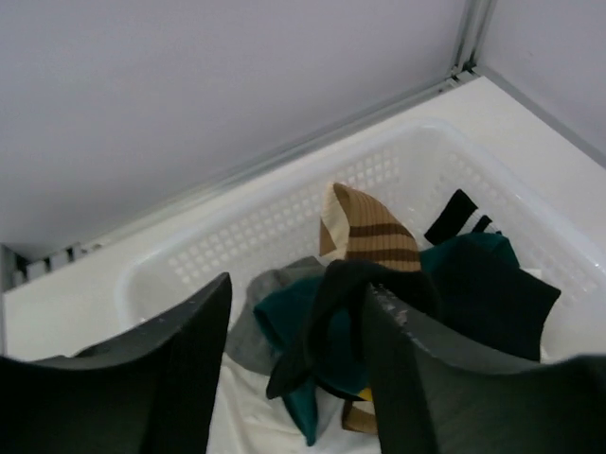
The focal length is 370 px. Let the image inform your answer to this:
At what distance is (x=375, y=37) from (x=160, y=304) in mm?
425

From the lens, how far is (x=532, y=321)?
0.288 metres

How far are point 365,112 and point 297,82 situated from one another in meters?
0.125

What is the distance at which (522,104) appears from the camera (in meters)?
0.517

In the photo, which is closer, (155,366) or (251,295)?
(155,366)

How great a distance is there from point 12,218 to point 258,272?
32.4 centimetres

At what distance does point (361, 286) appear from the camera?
0.141 m

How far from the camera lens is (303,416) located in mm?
286

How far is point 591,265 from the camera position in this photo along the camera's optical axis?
0.896 ft

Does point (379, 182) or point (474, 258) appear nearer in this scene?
point (474, 258)

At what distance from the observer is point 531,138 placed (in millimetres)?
471

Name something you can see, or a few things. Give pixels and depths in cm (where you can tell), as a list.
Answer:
- tan striped sock (365,232): 34.6 cm
- black sock (327,317)

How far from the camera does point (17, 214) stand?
453mm

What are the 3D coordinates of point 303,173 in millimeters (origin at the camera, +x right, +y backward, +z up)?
(0, -346, 53)

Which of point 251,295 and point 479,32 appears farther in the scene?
point 479,32

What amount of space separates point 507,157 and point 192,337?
0.477 meters

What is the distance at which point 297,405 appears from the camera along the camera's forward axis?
0.951ft

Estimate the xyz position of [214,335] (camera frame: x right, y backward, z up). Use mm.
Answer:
(-28, -118, -33)
